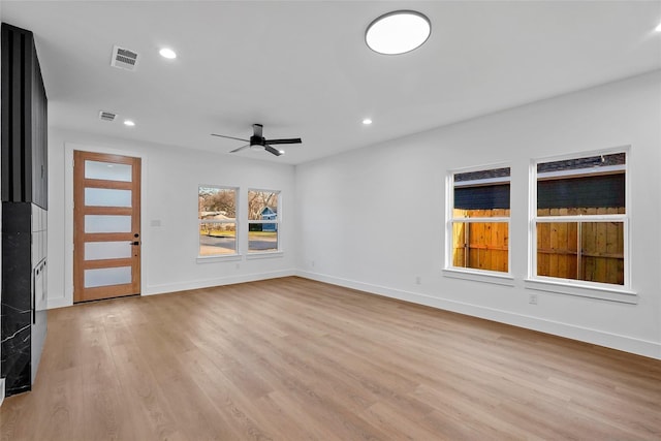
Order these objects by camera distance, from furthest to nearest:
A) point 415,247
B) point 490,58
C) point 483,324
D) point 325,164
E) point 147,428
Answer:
1. point 325,164
2. point 415,247
3. point 483,324
4. point 490,58
5. point 147,428

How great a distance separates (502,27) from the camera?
237cm

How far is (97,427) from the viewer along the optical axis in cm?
200

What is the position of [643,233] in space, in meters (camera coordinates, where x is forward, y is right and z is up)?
(3.10, 3.14, -0.13)

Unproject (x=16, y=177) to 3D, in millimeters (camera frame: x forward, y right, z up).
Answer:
(2383, -2426, 335)

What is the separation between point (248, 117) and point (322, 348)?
3.18 m

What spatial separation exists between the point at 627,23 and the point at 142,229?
6706 mm

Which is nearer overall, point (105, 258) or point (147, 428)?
point (147, 428)

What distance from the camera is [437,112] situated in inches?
163

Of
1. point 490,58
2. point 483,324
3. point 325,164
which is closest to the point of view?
point 490,58

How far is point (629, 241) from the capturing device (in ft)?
10.5

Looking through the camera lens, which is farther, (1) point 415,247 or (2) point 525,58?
(1) point 415,247

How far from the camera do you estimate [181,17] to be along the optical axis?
7.39 ft

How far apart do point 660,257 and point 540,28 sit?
2506mm

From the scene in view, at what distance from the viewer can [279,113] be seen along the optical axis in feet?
13.7

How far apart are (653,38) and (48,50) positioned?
5073 millimetres

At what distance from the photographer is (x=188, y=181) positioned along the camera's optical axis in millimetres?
6121

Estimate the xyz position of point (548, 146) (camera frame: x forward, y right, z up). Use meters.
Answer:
(3.72, 2.63, 0.90)

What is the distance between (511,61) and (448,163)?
6.39 feet

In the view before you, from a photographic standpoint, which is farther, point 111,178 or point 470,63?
point 111,178

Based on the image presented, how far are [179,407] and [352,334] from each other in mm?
1991

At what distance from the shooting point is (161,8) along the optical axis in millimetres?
2166

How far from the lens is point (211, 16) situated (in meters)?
2.24
